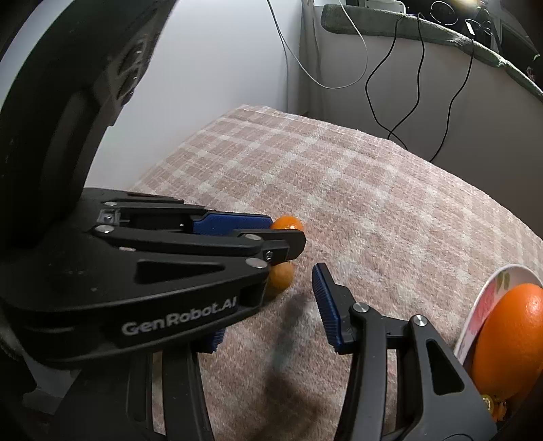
Work out how far pixel 310,274 is from the camera's viewpoint.
A. 61 mm
B. 295 mm
C. 134 mm
=> C. 134 mm
Distance between pixel 179,82 and pixel 198,90 please
A. 78 mm
B. 37 mm
=> B. 37 mm
How far apart, point to point, are pixel 312,382 and pixel 310,274?
A. 72 mm
B. 42 mm
=> A. 72 mm
please estimate depth for pixel 179,82
A. 332 mm
B. 235 mm
=> B. 235 mm
Guess how far pixel 318,358 is from the lens.
A. 62 mm
B. 155 mm
C. 98 mm
=> C. 98 mm
Which lies at a shorter distance from the camera: pixel 268,296 or pixel 259,372?
A. pixel 259,372
B. pixel 268,296
=> A. pixel 259,372
From the camera, how far is pixel 312,382?
A. 132 mm
B. 89 mm
=> B. 89 mm
Please compute the straight-line distance between pixel 259,372 and pixel 318,358.
A. 142 mm
B. 36 mm
C. 71 mm
D. 18 mm
=> B. 36 mm
